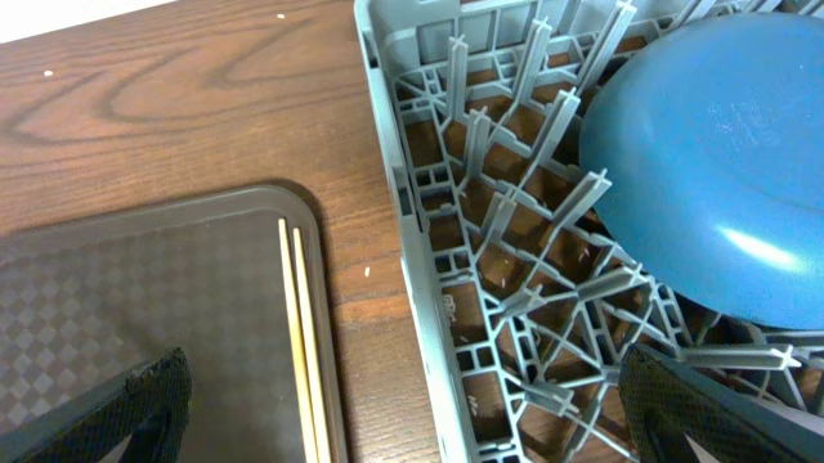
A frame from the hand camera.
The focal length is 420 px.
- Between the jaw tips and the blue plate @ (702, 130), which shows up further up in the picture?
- The blue plate @ (702, 130).
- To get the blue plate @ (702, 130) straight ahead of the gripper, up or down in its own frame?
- Up.
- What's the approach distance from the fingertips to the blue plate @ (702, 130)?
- 15.0 centimetres.
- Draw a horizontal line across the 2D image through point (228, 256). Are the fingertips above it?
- No.
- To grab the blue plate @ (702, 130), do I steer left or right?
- Right.
